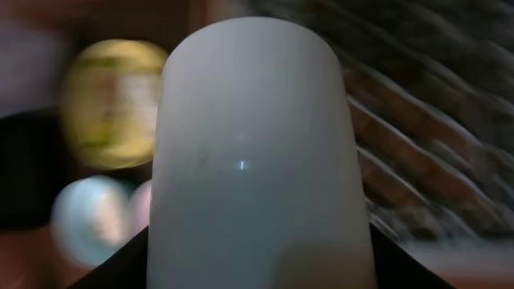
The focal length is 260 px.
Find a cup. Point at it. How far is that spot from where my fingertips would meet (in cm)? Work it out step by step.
Where the fingertips would meet: at (253, 239), depth ≈ 9.5 cm
Cup: at (253, 144), depth ≈ 6.3 cm
Ahead = object depth - fingertip depth = 6.3 - 9.5 = -3.2 cm
Right of the fingertips ≈ 0.0 cm
Down from the fingertips ≈ -3.4 cm
Distance = √(ahead² + right² + down²) = √((-3.2)² + 0.0² + (-3.4)²) = 4.7 cm
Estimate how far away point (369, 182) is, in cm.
28.5
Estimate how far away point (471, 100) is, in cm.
25.2
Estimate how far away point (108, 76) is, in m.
0.39
